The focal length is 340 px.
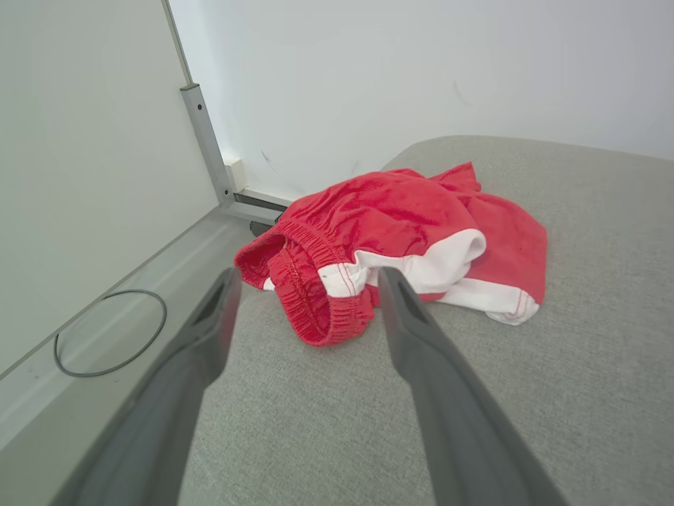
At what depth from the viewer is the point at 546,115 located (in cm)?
52.6

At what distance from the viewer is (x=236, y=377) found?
0.740 ft

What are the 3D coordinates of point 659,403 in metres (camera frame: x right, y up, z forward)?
(0.162, -0.075, 0.172)

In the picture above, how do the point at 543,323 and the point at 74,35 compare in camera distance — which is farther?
the point at 74,35

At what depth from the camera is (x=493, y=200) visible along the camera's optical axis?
0.936ft

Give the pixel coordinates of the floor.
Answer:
[88,422]

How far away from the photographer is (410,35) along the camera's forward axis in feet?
1.82

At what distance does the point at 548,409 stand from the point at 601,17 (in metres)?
0.51

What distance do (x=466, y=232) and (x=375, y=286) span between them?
0.224 feet

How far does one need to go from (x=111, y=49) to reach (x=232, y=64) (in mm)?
246

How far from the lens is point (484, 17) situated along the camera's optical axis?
50.3 centimetres

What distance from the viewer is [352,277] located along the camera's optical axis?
21.7 centimetres

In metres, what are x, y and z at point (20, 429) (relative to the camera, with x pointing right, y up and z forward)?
(-0.601, -0.335, 0.557)

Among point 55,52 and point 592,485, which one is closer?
point 592,485

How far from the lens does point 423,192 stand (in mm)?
277

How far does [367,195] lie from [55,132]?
0.56 metres

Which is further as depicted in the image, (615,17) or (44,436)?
(44,436)

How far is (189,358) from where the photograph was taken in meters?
0.07
